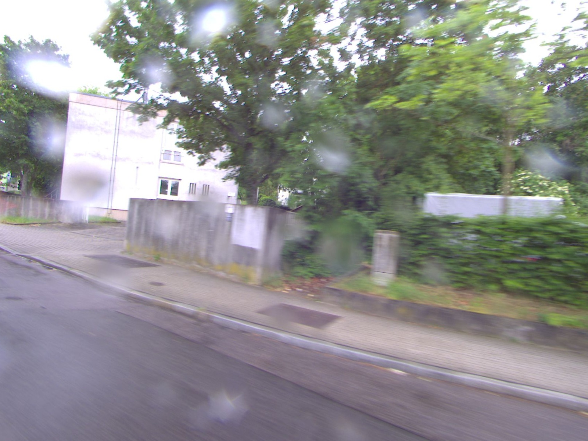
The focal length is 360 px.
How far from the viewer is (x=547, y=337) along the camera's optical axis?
560cm

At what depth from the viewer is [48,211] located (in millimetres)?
20418

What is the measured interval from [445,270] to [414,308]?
5.10ft

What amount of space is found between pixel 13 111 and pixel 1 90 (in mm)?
2012

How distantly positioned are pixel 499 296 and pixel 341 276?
11.2 feet

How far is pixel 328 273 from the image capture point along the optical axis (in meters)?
8.88

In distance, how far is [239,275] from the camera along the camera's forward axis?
8818 mm

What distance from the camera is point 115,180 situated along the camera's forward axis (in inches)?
1100

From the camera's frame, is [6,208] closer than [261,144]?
No

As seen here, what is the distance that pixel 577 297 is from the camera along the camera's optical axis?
6.47m

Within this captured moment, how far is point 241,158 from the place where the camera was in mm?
13879

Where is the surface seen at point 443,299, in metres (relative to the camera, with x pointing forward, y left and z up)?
(6.56, -2.76, -1.40)

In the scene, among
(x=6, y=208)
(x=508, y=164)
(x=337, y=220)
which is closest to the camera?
(x=508, y=164)

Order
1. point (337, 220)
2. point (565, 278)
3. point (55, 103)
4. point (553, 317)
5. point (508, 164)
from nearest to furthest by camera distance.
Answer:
point (553, 317), point (565, 278), point (508, 164), point (337, 220), point (55, 103)

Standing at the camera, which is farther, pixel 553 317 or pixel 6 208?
pixel 6 208

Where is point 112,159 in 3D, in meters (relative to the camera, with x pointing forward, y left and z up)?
(27.92, 13.65, 4.41)

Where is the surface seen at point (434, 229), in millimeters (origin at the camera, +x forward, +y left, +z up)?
(7382, -2913, -187)

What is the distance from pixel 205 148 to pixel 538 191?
2013 cm

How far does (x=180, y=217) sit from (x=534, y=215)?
28.4 feet

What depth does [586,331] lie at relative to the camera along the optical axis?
537 centimetres

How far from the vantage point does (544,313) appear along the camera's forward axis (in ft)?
20.0

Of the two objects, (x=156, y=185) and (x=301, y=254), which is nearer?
(x=301, y=254)

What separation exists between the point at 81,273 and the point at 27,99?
983 inches
